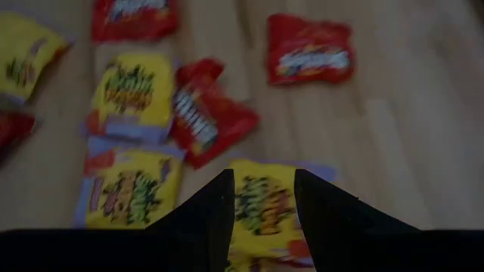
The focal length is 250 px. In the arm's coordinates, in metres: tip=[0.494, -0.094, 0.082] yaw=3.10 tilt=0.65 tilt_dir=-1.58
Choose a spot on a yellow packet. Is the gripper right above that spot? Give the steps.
Yellow packet: at (263, 204)
Going straight down, the gripper lands at: (262, 190)
Offset right in the picture: about 0.000 m
Offset up in the picture: about -0.010 m
Picture right, in the arm's axes = (cos(yaw), sin(yaw)) = (cos(3.10), sin(3.10)) = (-0.999, 0.042)
Picture up, in the arm's axes = (-sin(yaw), cos(yaw)) = (-0.042, -0.999)
Move = offset right * picture right + offset up * picture up = 0.000 * (-0.999, 0.042) + (-0.010) * (-0.042, -0.999) = (0.000, 0.010) m
New position = tip + move = (0.494, -0.094) + (0.000, 0.010) = (0.494, -0.084) m
Length of the move = sqrt(0.000^2 + 0.010^2) = 0.010 m
Lined up (within 0.02 m)? 0.010 < 0.02, so yes
